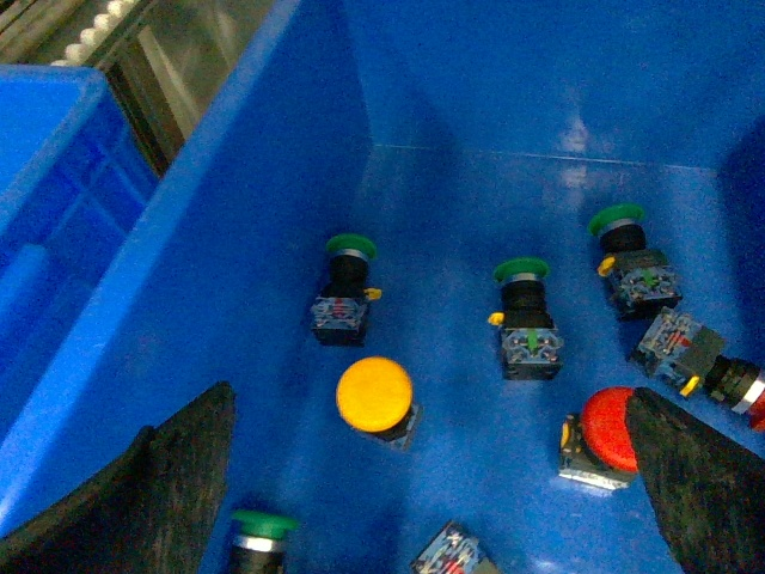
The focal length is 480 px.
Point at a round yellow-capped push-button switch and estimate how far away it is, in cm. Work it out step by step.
Pixel: (373, 396)
Opposite edges: (346, 422), (401, 367)
Apparent span = √((401 − 346)² + (422 − 367)²) = 78 px
True span ≈ 3.9 cm
Distance = focal length × true span ÷ apparent span = 480 × 3.9 ÷ 78 = 24.0 cm
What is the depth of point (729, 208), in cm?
35.7
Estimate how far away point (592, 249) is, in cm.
35.8
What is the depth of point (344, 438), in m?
0.296
